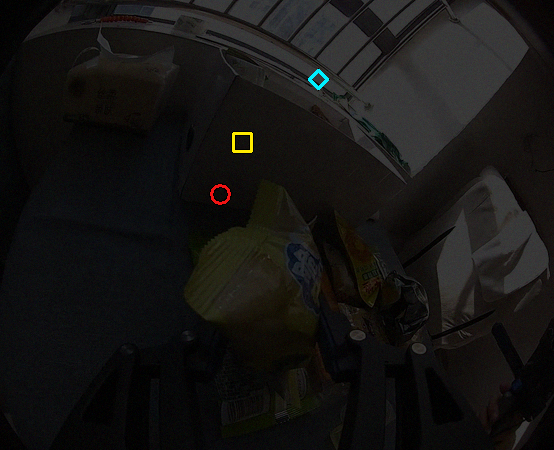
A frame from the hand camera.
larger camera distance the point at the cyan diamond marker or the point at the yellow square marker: The point at the cyan diamond marker
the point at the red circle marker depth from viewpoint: 19.4 cm
